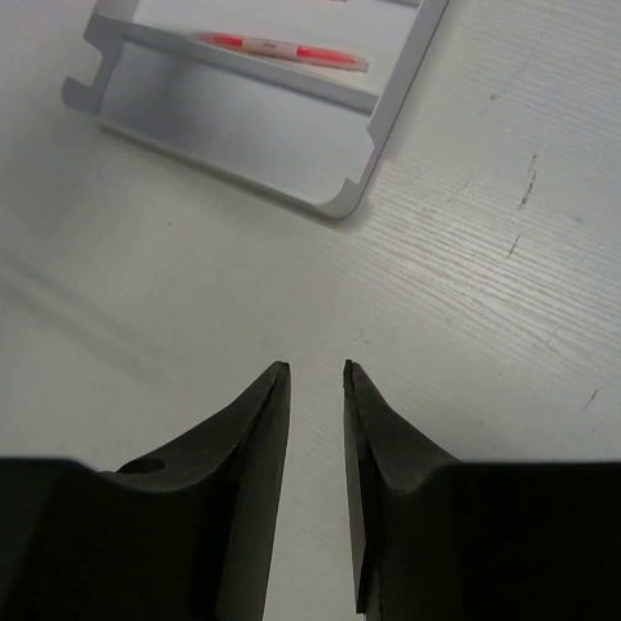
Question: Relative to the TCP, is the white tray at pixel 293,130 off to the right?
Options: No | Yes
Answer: No

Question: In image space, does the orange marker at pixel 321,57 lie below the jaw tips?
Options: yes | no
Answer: no

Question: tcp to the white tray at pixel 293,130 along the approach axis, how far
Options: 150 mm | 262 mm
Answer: 262 mm

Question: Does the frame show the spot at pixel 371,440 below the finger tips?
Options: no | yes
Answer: yes

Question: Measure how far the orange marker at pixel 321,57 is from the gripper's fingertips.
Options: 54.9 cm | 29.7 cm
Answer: 29.7 cm

